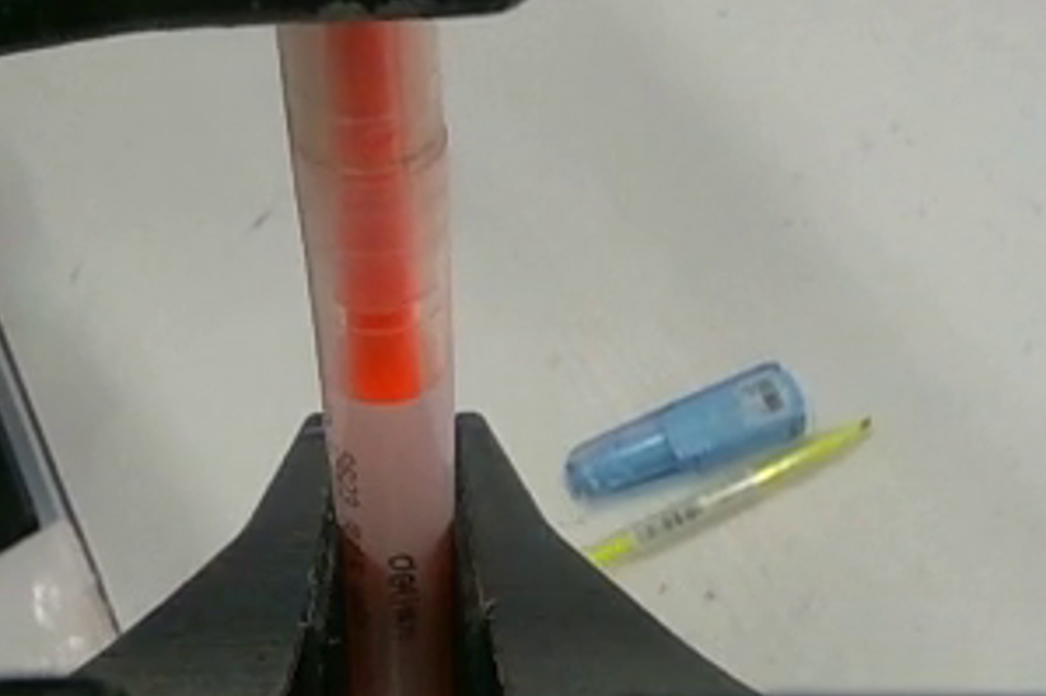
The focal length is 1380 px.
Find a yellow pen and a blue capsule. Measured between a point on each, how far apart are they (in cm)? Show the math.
Yellow pen: at (837, 442), depth ~ 47.1 cm
Blue capsule: at (753, 410), depth ~ 47.5 cm
Gap across the image ~ 3.0 cm
Depth gap = 47.5 - 47.1 = 0.4 cm
Straight-line distance = sqrt(gap across the image**2 + depth gap**2) = sqrt(3.0**2 + 0.4**2) = 3.0 cm
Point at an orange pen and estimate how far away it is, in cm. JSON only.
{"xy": [365, 113], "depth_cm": 9.0}
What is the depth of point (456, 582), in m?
0.110
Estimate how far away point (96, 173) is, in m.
0.596
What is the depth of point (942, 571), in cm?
45.0
